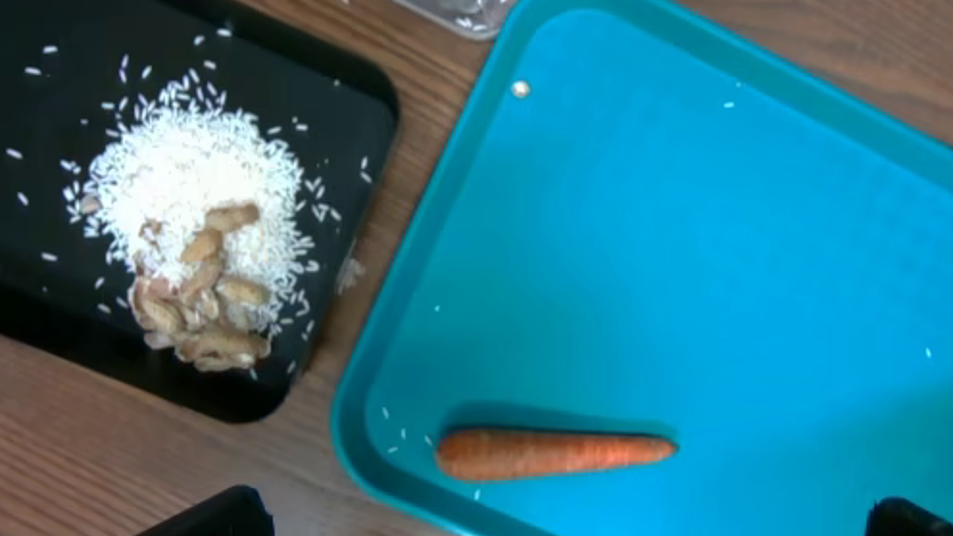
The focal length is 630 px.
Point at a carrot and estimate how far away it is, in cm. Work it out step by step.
Location: (552, 452)
Edge pixels: (437, 454), (671, 454)
Size in the image = 671 - 437 = 234 px
Actual size ≈ 12.6 cm
Distance from the camera = focal length * actual size / size in the image = 630 * 12.6 / 234 = 33.9 cm
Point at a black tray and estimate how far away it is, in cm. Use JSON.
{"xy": [31, 87], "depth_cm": 31.4}
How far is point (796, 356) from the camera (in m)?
0.355
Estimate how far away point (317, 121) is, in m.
0.325
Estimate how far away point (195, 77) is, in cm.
31.8
